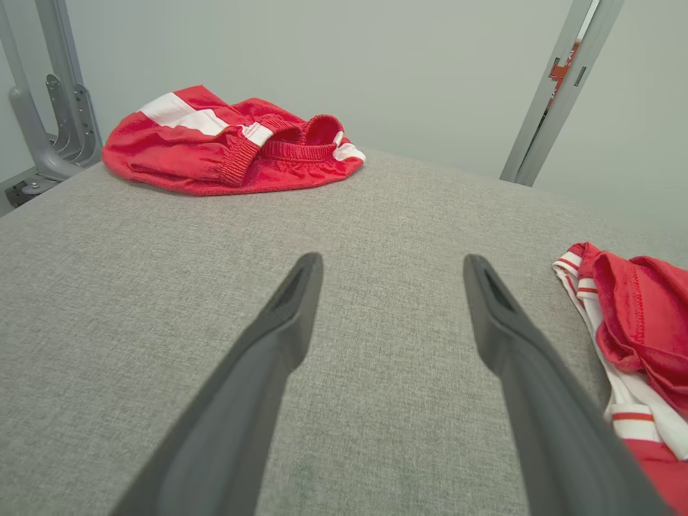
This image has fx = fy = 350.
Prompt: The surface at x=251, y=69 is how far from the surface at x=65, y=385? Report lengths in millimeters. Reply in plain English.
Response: About 703 millimetres.

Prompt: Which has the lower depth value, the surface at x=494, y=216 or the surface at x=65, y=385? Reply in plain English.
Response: The surface at x=65, y=385 is nearer.

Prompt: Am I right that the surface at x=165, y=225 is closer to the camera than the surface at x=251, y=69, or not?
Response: yes

